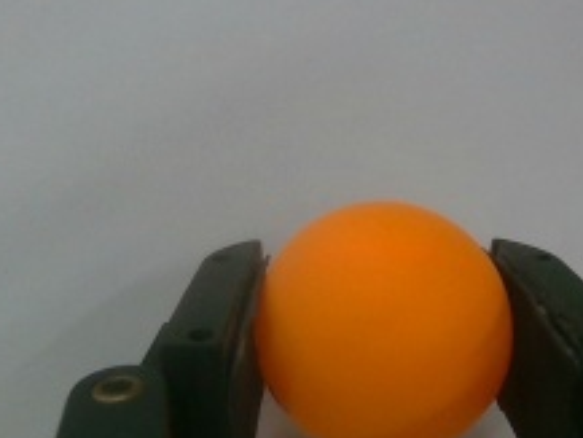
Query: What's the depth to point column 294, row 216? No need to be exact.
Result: 14 centimetres from the camera.
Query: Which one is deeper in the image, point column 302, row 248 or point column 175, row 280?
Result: My answer is point column 175, row 280.
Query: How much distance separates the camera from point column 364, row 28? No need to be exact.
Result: 18 centimetres or so.
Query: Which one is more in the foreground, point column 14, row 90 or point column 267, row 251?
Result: I'd say point column 267, row 251.
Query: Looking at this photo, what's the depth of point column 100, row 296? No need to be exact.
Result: I'd say 12 centimetres.
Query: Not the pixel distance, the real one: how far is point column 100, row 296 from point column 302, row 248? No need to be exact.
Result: About 7 centimetres.
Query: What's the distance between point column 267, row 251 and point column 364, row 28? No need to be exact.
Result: approx 8 centimetres
